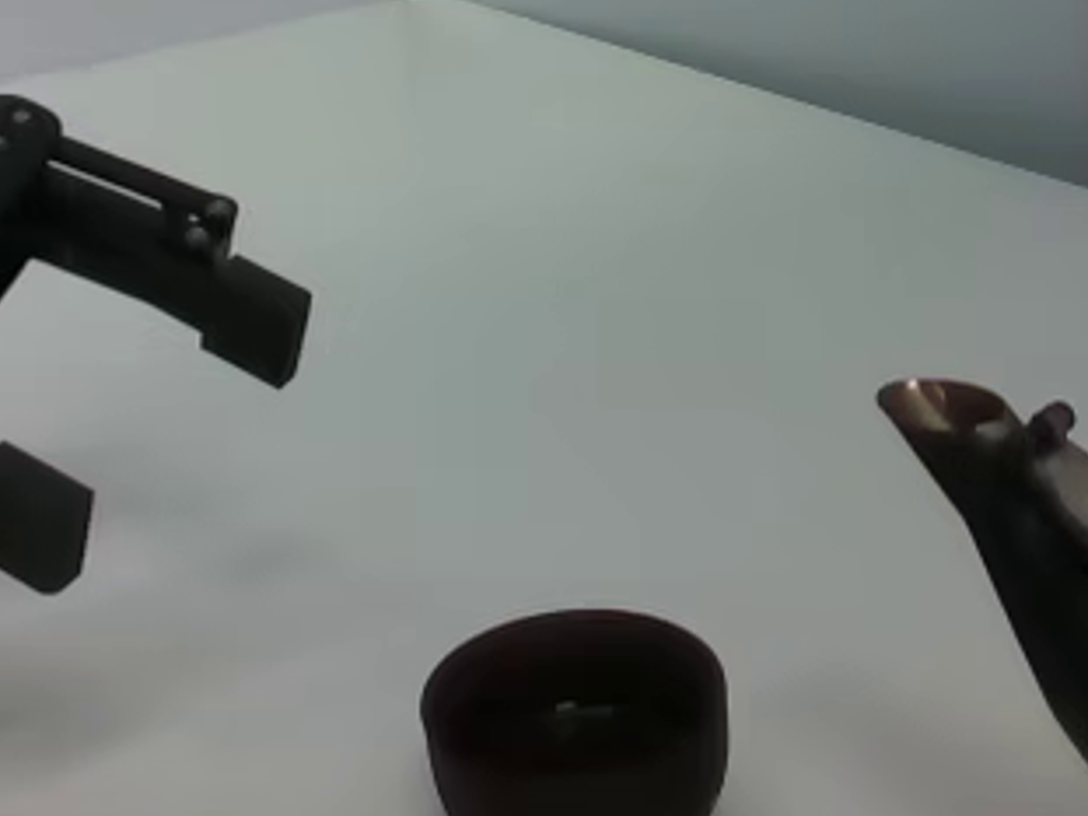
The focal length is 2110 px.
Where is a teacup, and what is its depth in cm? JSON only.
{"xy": [582, 733], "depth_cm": 37.1}
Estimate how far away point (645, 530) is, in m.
0.461
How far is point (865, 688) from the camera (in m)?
0.396
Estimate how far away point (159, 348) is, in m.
0.579
